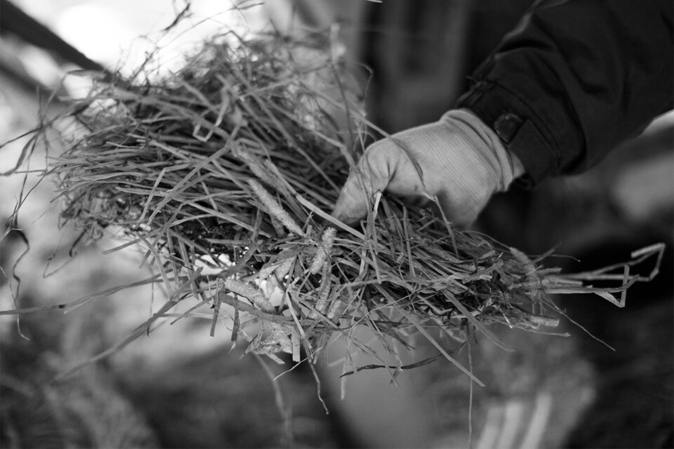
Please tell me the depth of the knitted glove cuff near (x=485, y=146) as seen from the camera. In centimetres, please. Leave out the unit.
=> 54.6
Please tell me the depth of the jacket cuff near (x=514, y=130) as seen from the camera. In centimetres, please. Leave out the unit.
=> 54.8
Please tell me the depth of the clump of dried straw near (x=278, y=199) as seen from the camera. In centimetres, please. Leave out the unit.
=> 49.2
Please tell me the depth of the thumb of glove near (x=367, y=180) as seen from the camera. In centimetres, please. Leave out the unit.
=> 50.5
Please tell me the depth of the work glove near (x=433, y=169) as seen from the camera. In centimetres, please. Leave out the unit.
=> 52.9
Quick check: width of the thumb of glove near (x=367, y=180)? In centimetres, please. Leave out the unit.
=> 2.7
